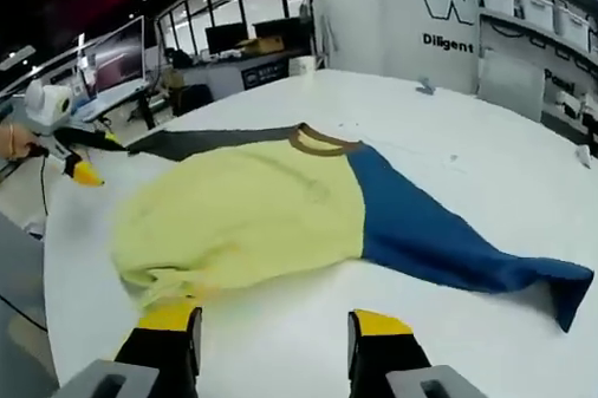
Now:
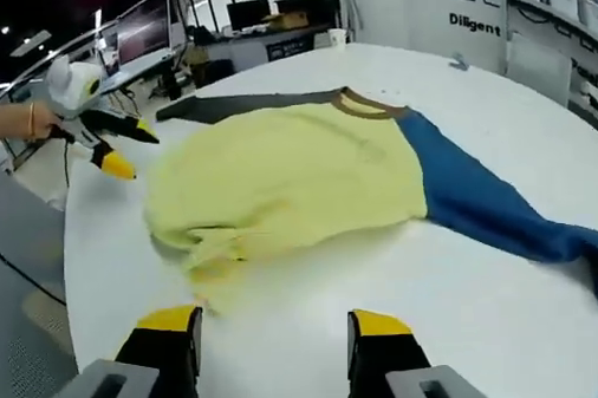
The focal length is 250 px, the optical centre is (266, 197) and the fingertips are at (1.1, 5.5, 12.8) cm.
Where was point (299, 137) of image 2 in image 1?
[253, 177]
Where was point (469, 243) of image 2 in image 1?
[406, 280]
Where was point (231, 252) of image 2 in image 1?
[181, 290]
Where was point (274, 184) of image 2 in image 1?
[226, 226]
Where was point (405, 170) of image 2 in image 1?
[349, 209]
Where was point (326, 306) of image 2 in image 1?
[276, 338]
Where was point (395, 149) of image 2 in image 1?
[342, 188]
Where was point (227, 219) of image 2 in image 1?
[181, 260]
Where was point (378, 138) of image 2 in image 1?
[327, 177]
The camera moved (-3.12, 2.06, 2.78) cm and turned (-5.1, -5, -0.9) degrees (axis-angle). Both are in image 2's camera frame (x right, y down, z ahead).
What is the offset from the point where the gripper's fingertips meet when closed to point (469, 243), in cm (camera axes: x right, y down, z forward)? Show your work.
In image 1: (406, 280)
Lens distortion: too large to triangulate
Depth ≈ 16.0 cm
Right of the camera ≈ 17.4 cm
Down from the camera ≈ 4.0 cm
From the fingertips = (right, down, depth) − fingertips = (17.4, 4.0, 16.0) − (1.1, 5.5, 12.8) = (16.3, -1.5, 3.2) cm
If I closed now, would that point be between the fingertips? no
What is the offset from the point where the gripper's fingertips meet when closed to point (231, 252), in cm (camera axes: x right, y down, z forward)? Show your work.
In image 1: (181, 290)
Lens distortion: too large to triangulate
Depth ≈ 20.0 cm
Right of the camera = (x − centre x) × depth / focal length = (231 − 266) × 20.0 / 250 = -2.8 cm
Down from the camera = (y − centre y) × depth / focal length = (252 − 197) × 20.0 / 250 = 4.4 cm
From the fingertips = (right, down, depth) − fingertips = (-2.8, 4.4, 20.0) − (1.1, 5.5, 12.8) = (-3.9, -1.1, 7.2) cm
If I closed now, would that point be between the fingertips? no
